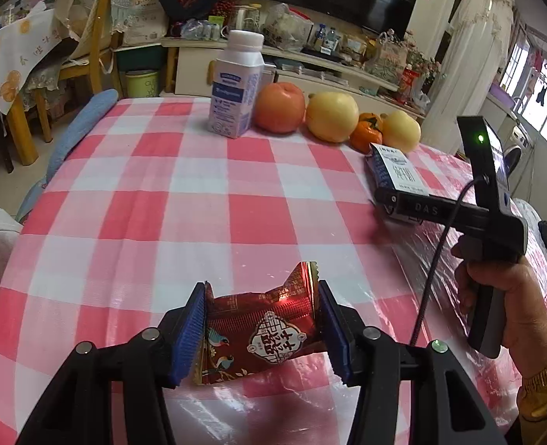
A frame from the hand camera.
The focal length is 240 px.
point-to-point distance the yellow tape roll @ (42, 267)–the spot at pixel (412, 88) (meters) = can't see any yellow tape roll
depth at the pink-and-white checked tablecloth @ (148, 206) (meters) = 0.187
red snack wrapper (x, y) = (257, 335)
